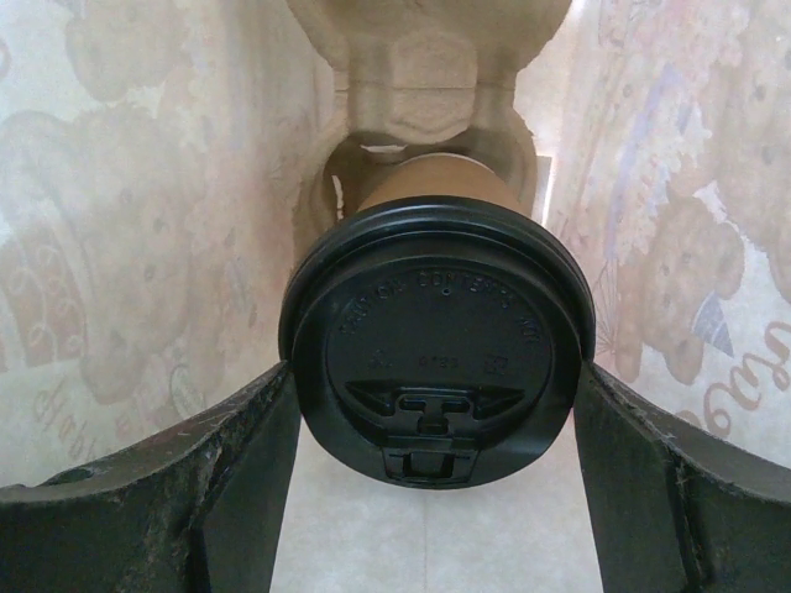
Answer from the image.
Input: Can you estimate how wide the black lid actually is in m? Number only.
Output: 0.080
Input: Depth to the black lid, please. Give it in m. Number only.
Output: 0.132
